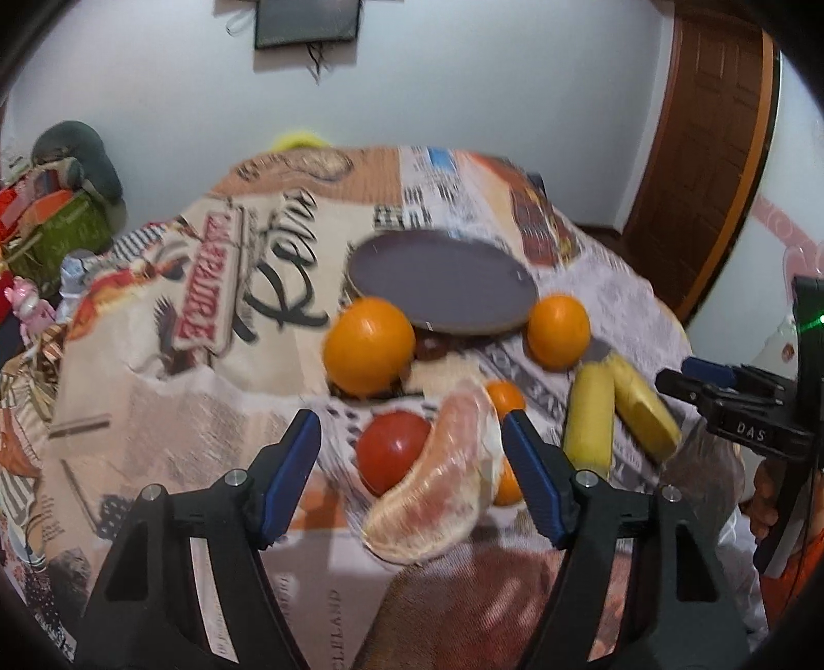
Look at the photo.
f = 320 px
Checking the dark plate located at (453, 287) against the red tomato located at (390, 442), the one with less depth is the red tomato.
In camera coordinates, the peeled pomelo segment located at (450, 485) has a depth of 14.0 cm.
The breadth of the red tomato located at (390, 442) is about 3.1 cm.
